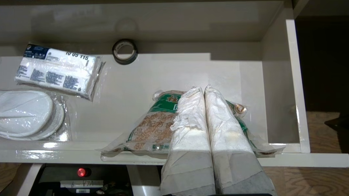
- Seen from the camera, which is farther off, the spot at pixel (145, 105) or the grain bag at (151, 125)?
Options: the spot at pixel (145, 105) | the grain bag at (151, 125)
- the spot at pixel (145, 105)
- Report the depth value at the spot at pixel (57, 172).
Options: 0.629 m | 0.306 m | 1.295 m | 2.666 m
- 0.629 m
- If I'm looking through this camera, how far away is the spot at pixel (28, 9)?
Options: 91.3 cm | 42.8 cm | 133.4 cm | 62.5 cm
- 42.8 cm
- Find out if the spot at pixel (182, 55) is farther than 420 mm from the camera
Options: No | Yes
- Yes
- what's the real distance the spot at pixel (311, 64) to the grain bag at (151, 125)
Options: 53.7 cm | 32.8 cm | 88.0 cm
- 88.0 cm
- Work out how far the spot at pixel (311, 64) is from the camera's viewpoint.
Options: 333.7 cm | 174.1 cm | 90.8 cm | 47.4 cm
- 90.8 cm
